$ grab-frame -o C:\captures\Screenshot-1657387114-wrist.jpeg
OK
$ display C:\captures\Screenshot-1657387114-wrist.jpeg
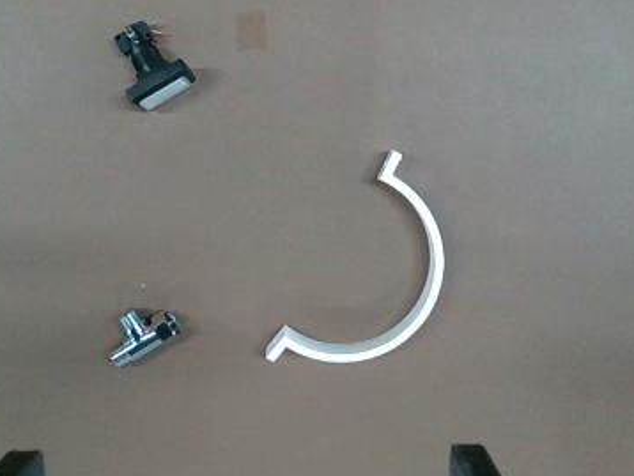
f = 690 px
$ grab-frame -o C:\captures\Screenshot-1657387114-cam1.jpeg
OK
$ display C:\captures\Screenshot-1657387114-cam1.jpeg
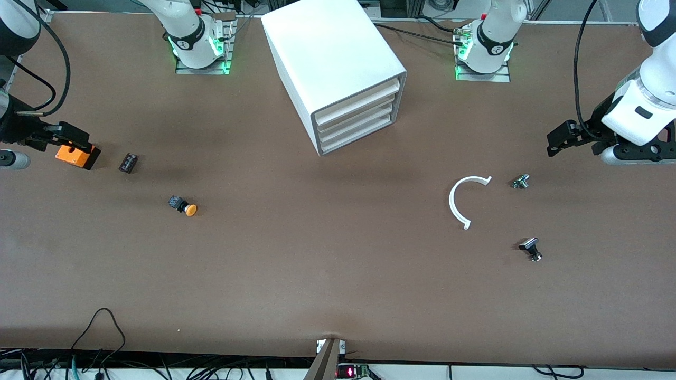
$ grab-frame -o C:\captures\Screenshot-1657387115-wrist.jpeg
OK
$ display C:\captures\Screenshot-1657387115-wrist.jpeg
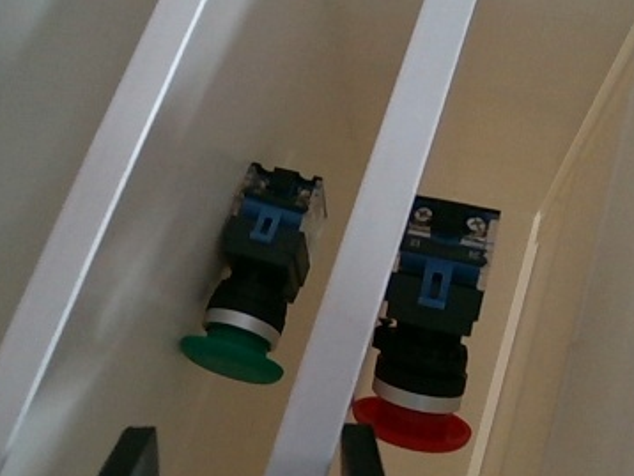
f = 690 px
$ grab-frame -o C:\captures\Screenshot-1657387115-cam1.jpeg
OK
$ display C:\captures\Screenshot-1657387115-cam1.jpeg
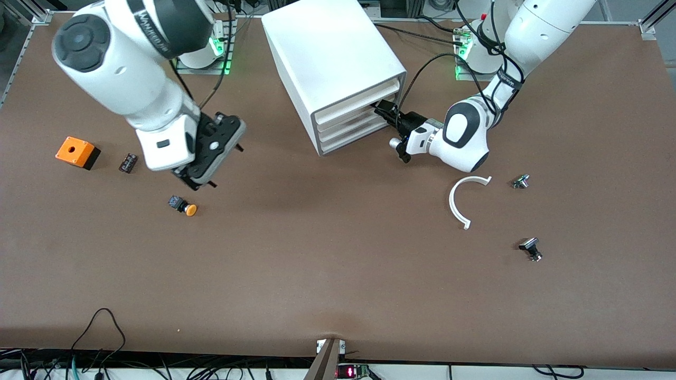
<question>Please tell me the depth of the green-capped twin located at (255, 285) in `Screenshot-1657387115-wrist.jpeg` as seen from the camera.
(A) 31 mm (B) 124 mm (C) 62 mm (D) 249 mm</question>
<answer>(D)</answer>
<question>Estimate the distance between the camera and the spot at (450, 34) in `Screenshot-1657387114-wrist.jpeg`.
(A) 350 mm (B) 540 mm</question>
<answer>(B)</answer>
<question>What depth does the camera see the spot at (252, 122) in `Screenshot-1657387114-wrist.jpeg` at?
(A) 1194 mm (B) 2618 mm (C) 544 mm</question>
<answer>(C)</answer>
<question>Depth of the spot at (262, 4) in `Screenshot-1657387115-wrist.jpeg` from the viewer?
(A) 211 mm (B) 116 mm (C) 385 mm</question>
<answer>(A)</answer>
